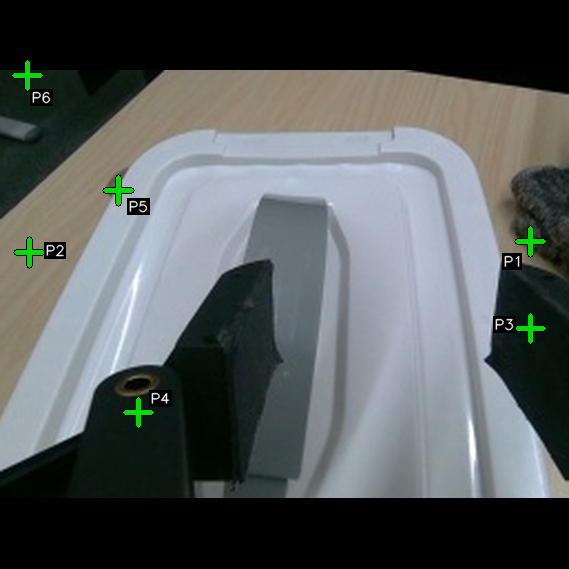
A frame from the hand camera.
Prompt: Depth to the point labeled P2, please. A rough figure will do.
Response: ~411 millimeters

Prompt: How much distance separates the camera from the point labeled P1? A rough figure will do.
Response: ~338 millimeters

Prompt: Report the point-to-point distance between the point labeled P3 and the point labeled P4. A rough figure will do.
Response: ~66 millimeters

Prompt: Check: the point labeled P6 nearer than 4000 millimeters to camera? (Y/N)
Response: Y

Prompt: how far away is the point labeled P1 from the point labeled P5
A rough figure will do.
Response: ~280 millimeters

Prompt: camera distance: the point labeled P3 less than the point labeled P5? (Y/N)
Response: Y

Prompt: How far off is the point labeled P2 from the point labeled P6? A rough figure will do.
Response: ~1998 millimeters

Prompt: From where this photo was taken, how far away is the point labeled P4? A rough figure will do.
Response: ~64 millimeters

